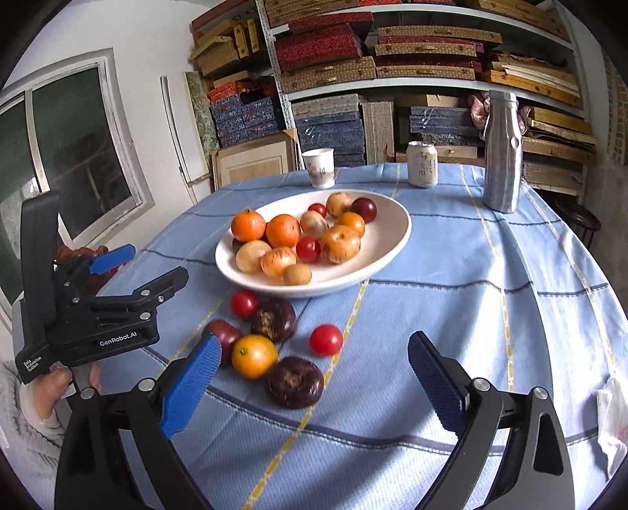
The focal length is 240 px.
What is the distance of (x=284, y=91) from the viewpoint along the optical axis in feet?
3.684

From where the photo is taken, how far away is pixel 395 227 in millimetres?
296

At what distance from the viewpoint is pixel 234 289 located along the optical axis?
11.33 inches

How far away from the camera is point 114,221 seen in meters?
1.017

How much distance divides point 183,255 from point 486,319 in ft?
1.516

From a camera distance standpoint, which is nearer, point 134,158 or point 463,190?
point 463,190

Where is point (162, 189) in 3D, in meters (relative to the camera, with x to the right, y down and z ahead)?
(-0.953, -0.485, 1.230)

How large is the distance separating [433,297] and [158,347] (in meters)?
0.307

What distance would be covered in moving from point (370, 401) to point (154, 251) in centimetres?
49.8

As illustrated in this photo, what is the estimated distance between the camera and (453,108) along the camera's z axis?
35.73 inches

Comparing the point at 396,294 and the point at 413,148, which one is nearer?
the point at 396,294

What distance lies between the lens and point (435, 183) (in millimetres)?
433

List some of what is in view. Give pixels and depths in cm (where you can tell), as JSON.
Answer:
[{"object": "white bowl", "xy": [388, 239]}, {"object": "cherry tomato", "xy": [325, 339], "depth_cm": 18.3}, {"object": "cup", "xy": [319, 168], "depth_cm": 50.0}, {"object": "woven blue tablecloth", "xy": [451, 314], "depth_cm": 19.5}, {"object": "bottle", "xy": [504, 156], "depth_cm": 27.2}]

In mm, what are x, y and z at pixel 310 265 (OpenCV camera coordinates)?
(-6, -2, 284)

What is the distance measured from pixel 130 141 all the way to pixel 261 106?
86.3cm

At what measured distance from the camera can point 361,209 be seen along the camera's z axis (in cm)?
32.7

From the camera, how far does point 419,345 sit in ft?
0.313

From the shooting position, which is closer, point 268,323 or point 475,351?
point 475,351
